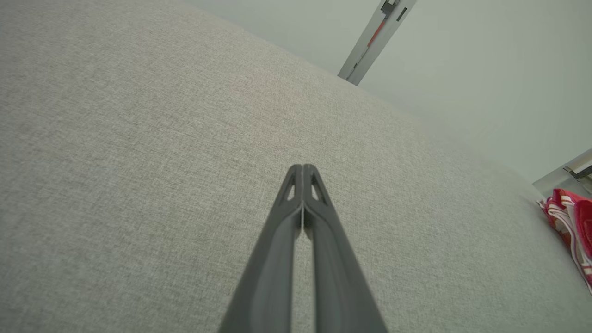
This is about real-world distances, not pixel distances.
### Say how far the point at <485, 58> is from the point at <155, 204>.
roughly 87.7 centimetres

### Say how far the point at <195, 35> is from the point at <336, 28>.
roughly 45.7 centimetres

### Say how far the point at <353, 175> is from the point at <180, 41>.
roughly 25.0 centimetres

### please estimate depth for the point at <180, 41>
The point at <180, 41> sits about 25.7 centimetres away.

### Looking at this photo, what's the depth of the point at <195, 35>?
I'd estimate 28.4 centimetres.

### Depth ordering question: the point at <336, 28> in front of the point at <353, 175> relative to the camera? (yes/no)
no

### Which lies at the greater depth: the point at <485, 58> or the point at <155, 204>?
The point at <485, 58> is further away.

